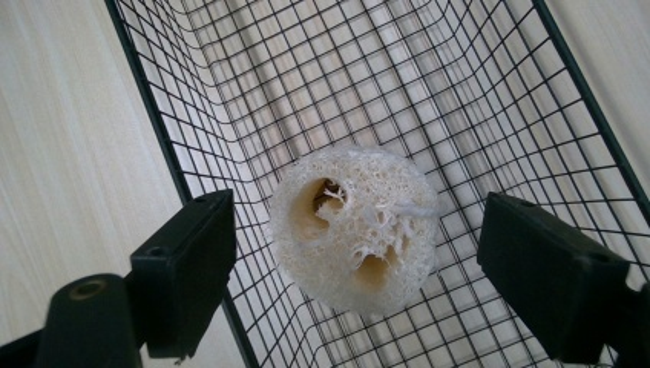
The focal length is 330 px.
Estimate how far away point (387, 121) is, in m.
0.20
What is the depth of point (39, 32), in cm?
22.7
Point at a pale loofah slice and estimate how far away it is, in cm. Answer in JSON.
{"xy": [353, 230], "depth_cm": 11.6}
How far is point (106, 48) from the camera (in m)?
0.22
